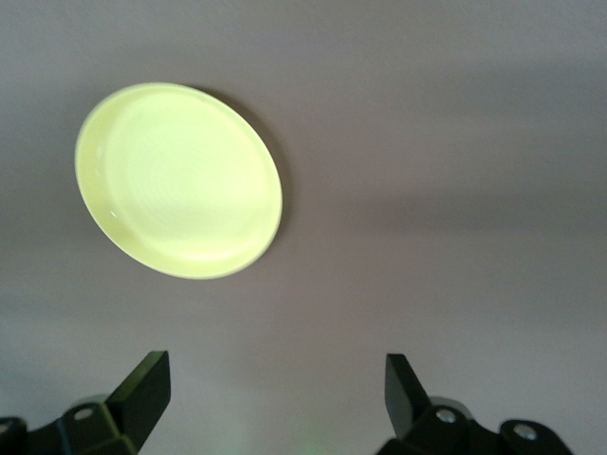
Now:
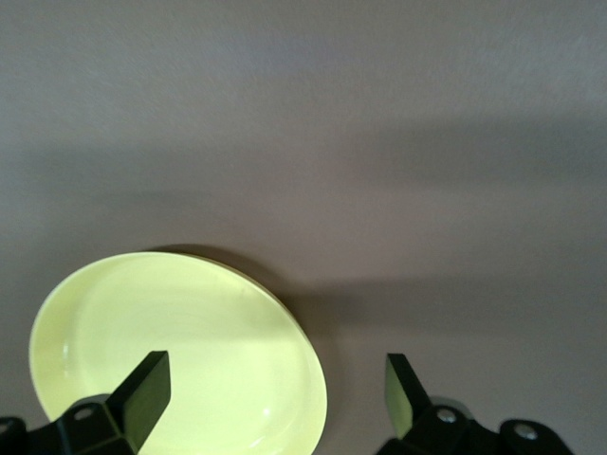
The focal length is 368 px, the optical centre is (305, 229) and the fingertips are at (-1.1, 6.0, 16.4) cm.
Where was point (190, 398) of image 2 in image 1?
[188, 206]
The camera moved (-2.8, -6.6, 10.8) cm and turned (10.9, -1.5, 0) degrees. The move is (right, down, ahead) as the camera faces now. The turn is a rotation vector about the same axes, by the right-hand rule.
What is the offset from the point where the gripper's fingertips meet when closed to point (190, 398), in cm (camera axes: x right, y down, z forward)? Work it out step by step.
Match in image 1: (188, 206)
Lens distortion: small
With the camera's turn undone = (188, 206) rotated by (-10.9, 1.5, 0) degrees = (198, 276)
Shift in y = 276 - 398 = -122 px
Pixels from centre = 276 - 229 = 47 px
Depth = (focal length * move down - pixels from centre * move ahead) / shift = (368 * (-6.6) - 47 * 10.8) / (-122) = (-2428.8 - 507.6) / (-122) = -2936.4 / (-122) = 24.1 cm
Right of the camera ≈ -7.7 cm
Down from the camera ≈ 11.2 cm
From the fingertips = (right, down, depth) - fingertips = (-7.7, 11.2, 24.1) - (-1.1, 6.0, 16.4) = (-6.6, 5.2, 7.7) cm
Would closing now pinch that exact spot? no
